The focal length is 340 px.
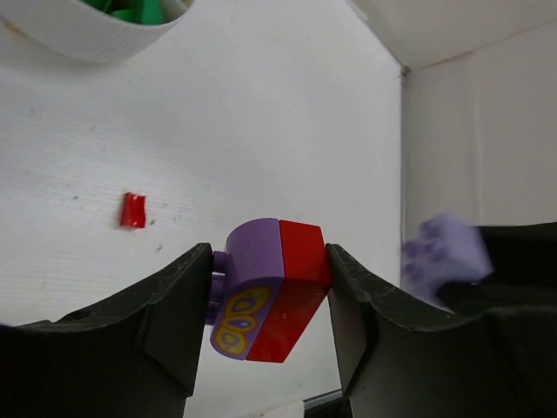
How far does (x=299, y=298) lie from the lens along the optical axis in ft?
0.427

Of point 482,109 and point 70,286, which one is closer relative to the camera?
point 70,286

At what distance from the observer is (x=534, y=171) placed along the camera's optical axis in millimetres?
670

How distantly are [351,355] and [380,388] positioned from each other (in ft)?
0.085

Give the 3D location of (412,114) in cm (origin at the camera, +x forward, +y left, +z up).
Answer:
(87.8, -34.2, 25.7)

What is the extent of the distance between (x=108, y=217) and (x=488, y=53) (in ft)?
2.874

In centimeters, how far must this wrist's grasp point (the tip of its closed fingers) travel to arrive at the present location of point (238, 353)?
5.0

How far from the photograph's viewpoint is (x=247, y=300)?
12.8cm

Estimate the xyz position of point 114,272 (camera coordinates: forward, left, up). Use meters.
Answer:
(0.302, 0.149, -0.052)

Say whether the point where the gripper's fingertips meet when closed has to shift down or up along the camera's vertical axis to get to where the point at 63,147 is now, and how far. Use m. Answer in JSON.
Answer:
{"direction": "up", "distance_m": 0.071}

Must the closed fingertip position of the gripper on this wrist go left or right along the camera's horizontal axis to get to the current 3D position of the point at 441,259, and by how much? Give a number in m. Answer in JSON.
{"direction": "right", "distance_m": 0.076}

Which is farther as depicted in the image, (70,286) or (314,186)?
(314,186)

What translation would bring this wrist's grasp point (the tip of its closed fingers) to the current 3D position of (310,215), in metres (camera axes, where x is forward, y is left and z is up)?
(0.365, -0.050, 0.014)

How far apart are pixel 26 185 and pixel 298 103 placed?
370mm

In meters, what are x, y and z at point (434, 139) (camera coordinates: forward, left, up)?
(0.824, -0.374, 0.180)

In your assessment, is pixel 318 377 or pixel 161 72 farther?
pixel 318 377

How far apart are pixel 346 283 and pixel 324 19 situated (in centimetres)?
60.7

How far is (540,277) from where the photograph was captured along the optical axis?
0.564 ft

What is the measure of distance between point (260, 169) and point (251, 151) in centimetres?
2.6

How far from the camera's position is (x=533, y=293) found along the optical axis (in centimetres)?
13.9

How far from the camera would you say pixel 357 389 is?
9.1cm

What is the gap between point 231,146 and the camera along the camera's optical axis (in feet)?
1.351

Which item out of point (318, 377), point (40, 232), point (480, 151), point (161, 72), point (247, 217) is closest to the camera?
point (40, 232)

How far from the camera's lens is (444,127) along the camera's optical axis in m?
0.814

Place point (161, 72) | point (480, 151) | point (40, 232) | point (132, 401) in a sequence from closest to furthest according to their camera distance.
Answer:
1. point (132, 401)
2. point (40, 232)
3. point (161, 72)
4. point (480, 151)

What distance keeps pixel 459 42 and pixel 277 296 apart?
0.885m

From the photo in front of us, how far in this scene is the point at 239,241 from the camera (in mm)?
136
